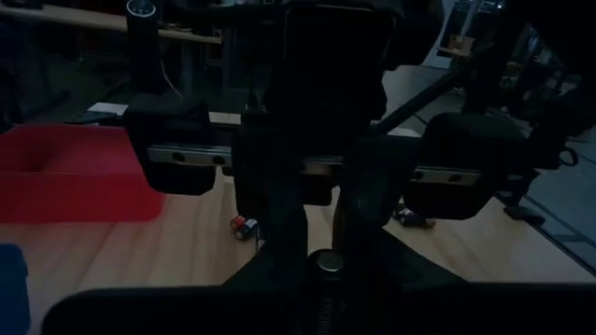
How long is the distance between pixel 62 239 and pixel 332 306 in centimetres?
34.1

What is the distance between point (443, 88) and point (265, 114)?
520mm

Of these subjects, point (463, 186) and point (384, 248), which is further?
point (463, 186)

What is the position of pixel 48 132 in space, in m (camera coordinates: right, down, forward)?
(-0.326, -0.045, 0.394)

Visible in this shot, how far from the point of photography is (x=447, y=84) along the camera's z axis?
1.852 ft

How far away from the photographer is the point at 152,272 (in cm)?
29.4

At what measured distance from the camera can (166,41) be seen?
266.4 centimetres

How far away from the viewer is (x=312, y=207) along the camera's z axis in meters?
0.43

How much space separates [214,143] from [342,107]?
6.7 centimetres

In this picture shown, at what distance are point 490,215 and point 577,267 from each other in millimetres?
120

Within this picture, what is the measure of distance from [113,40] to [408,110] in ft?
11.17

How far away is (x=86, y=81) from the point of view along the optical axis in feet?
9.98

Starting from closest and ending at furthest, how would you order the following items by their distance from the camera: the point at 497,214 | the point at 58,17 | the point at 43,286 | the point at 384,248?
the point at 384,248, the point at 43,286, the point at 497,214, the point at 58,17

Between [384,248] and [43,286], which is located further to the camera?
[43,286]

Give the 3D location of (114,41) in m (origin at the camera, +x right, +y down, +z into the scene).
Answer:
(-1.840, -1.264, 3.032)

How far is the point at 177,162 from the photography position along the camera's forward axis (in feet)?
0.52

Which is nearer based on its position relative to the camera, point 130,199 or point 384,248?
point 384,248

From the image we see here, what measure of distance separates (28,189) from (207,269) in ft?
0.66

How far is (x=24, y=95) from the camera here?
2.38 m

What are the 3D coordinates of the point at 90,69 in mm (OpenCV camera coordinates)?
(-2131, -1005, 3097)

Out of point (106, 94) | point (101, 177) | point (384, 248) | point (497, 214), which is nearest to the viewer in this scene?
point (384, 248)

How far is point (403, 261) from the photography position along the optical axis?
66 millimetres

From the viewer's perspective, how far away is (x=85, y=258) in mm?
296
